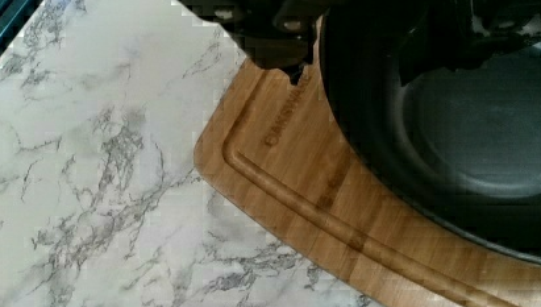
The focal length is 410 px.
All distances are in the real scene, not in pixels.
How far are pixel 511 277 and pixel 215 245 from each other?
5.83 inches

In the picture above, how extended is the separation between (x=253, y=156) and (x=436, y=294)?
4.43 inches

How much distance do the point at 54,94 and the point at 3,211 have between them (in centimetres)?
8.7

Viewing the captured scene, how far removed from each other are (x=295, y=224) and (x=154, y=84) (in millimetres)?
144

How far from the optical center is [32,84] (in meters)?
0.303

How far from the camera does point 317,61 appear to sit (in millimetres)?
238

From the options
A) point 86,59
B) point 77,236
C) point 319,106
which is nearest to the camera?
point 319,106

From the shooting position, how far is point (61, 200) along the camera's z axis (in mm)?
262

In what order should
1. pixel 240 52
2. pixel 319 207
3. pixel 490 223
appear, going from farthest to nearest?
pixel 240 52 → pixel 319 207 → pixel 490 223

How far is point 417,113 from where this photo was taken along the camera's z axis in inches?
8.32

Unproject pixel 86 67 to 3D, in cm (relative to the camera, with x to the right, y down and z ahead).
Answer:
(-13.4, -6.2, 29.9)

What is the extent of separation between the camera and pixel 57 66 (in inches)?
11.99

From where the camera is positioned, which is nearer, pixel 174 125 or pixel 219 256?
pixel 219 256

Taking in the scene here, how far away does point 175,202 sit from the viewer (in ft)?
0.807

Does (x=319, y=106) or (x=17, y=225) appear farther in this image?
(x=17, y=225)

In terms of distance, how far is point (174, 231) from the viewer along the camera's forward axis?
9.43 inches

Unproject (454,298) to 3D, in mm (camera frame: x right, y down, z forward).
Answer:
(83, 65, 182)

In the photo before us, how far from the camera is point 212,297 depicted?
8.74 inches

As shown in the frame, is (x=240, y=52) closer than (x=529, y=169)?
No

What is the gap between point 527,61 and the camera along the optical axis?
21.0cm

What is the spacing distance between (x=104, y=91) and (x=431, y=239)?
23.0 centimetres

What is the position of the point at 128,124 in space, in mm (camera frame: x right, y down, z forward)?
(-95, -19, 273)

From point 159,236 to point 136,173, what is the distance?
4.5 cm
